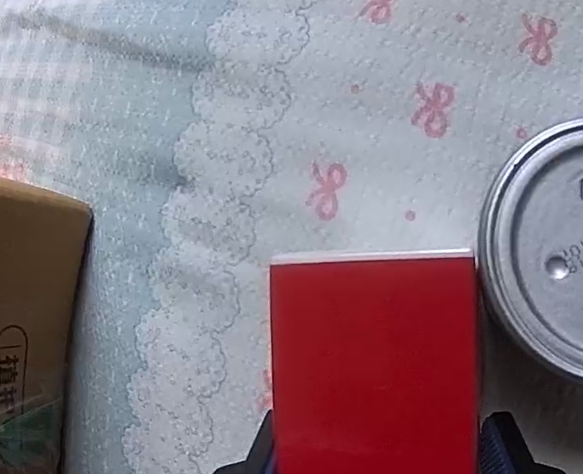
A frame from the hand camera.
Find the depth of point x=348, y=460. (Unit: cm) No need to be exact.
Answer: about 9 cm
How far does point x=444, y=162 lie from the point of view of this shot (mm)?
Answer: about 124 mm
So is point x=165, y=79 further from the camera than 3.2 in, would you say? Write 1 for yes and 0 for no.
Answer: 1
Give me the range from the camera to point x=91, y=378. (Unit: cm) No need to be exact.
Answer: about 17 cm
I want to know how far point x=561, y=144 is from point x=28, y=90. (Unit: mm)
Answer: about 220 mm
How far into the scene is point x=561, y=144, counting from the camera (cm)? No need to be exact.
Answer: about 8 cm
